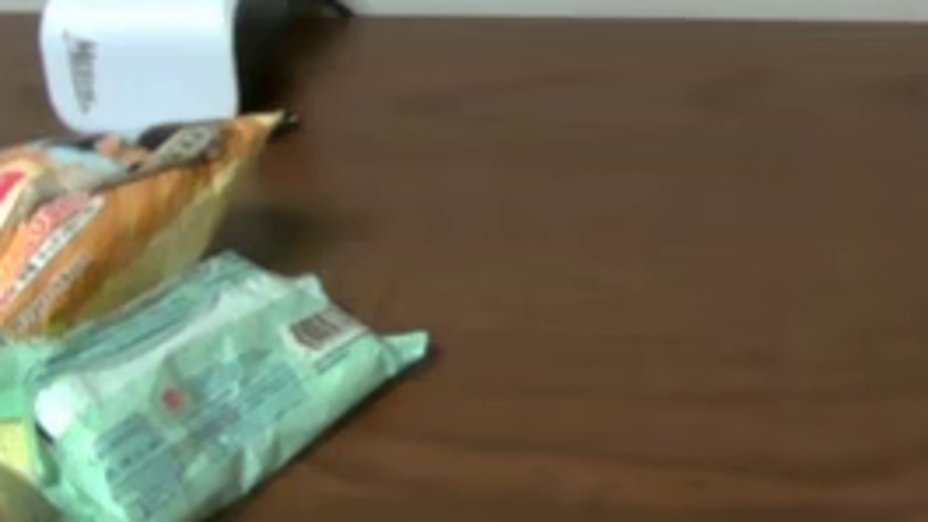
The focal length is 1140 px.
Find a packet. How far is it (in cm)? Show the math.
Position in the image: (190, 390)
Endpoints: (148, 300), (264, 475)
Span in pixels = sqrt((264 - 148)**2 + (475 - 300)**2) = 210 px
True span ~ 6.2 cm
Distance from the camera = focal length * true span / span in pixels = 1140 * 6.2 / 210 = 33.7 cm
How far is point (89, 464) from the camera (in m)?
0.287
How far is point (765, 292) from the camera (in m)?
0.400
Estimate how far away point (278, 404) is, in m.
0.330
